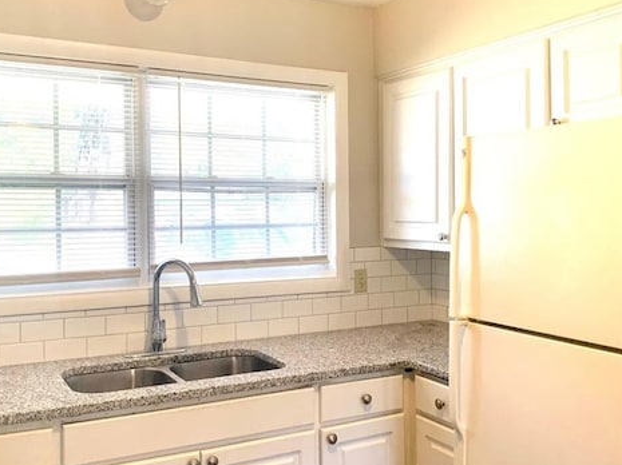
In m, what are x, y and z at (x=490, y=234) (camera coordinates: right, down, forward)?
(0.50, 0.01, 1.83)

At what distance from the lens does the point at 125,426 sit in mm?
1908

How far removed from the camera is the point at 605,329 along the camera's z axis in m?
1.53

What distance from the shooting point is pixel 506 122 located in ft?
7.67

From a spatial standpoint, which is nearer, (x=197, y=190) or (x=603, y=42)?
(x=603, y=42)

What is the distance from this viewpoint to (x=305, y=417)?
2192 mm

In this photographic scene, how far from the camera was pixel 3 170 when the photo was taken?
2.29 meters

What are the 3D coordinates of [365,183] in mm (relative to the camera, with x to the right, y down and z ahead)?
(250, -223, 2992)

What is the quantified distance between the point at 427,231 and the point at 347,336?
557 millimetres

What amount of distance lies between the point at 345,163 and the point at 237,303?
789 millimetres

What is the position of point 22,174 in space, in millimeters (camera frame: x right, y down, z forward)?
(-1033, -208, 2324)

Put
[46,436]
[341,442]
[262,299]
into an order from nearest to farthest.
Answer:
[46,436] < [341,442] < [262,299]

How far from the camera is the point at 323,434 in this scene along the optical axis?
223cm

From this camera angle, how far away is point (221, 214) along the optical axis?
2708 mm

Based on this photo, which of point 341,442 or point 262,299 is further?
point 262,299

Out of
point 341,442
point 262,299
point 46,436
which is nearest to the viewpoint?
point 46,436

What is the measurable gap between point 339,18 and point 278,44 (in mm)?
341

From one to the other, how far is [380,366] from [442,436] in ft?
1.02

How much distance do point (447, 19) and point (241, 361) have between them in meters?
1.58

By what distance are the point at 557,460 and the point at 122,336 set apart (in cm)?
158

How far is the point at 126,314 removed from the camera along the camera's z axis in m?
2.47

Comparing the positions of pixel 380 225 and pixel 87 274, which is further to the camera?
pixel 380 225

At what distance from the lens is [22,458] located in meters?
1.78
